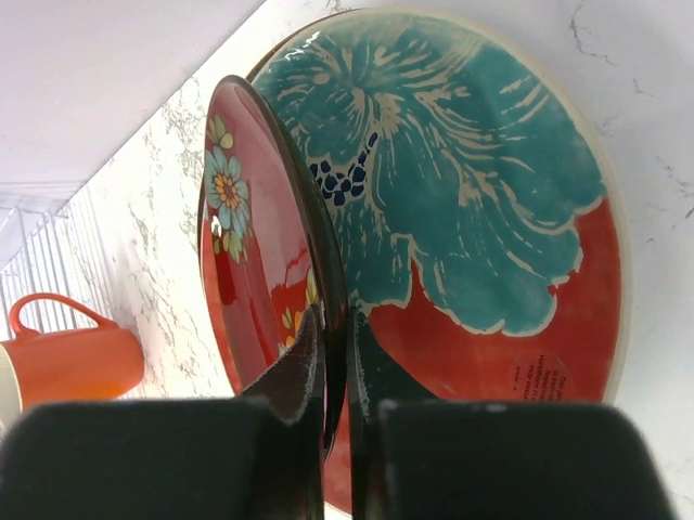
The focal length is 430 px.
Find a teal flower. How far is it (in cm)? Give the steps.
Location: (225, 189)
Opposite edges: (221, 149), (232, 230)
Apparent size = sqrt((232 - 221)**2 + (230 - 149)**2) = 82 px
Actual size ~ 4.1 cm
Distance from the camera = focal length * actual size / apparent size = 430 * 4.1 / 82 = 21.5 cm
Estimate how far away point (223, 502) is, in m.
0.037
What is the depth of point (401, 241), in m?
0.179
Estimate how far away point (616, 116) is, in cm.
15.7
